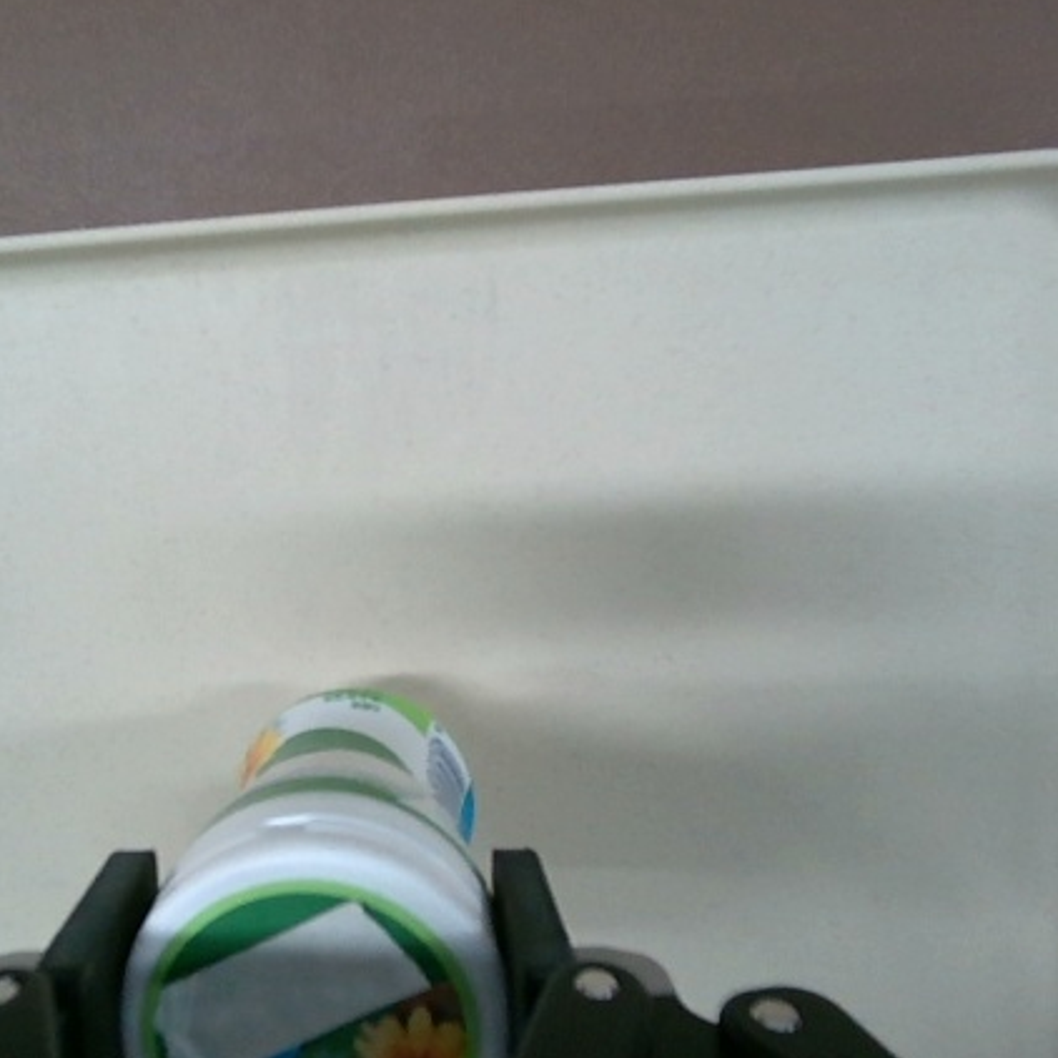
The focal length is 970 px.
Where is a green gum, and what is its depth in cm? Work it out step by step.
Pixel: (319, 916)
Edge pixels: (146, 921), (490, 921)
Span in pixels = 490 - 146 = 344 px
Real span: about 4.5 cm
Distance = focal length * real span / span in pixels = 970 * 4.5 / 344 = 12.7 cm
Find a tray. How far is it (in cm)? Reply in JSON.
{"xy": [780, 450], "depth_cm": 22.4}
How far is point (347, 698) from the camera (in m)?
0.202
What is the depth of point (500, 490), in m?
0.230
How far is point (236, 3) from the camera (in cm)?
21.7
